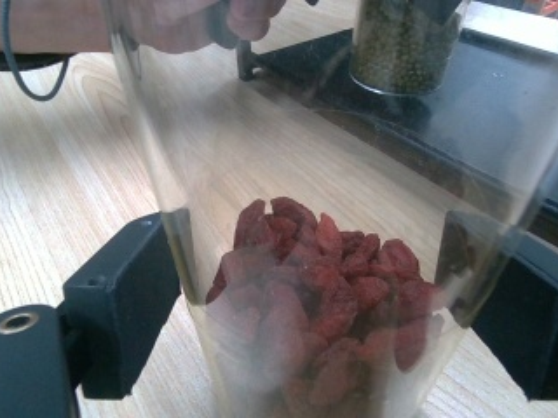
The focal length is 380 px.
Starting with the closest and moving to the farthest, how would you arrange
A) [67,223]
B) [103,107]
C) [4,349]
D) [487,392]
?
1. [4,349]
2. [487,392]
3. [67,223]
4. [103,107]

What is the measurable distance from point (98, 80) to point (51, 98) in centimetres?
4.2

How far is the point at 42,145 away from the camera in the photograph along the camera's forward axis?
238mm

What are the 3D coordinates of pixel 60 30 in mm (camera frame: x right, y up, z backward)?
(-116, 95, -199)

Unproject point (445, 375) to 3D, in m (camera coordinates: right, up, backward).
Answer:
(0.055, -0.055, -0.125)

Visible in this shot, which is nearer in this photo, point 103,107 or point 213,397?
point 213,397

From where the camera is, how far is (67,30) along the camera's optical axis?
0.200 metres

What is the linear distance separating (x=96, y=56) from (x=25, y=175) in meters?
0.190

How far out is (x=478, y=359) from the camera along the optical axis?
128 mm

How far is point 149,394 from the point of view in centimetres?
12.1

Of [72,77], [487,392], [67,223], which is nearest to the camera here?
[487,392]

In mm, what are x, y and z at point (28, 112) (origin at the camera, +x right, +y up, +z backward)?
(-181, 70, -272)

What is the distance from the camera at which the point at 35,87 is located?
0.303 meters

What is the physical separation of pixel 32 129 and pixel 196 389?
220mm

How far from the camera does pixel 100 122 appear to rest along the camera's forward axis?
0.848 feet

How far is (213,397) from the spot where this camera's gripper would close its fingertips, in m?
0.062

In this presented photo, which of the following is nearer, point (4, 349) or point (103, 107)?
point (4, 349)

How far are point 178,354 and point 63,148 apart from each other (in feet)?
0.548

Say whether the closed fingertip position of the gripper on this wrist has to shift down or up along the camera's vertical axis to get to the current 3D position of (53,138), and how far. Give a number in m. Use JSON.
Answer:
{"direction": "up", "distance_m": 0.052}

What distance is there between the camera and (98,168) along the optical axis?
8.54 inches

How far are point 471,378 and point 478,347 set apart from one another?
0.46 inches

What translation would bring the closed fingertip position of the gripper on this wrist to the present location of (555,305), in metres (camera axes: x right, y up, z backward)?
(0.038, -0.010, 0.048)

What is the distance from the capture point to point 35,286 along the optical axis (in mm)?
154

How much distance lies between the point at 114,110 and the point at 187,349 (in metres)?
0.202

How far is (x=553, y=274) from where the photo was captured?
6.6cm

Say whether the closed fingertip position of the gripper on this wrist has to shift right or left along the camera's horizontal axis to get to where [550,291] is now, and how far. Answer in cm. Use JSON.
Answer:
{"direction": "right", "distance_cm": 3.8}
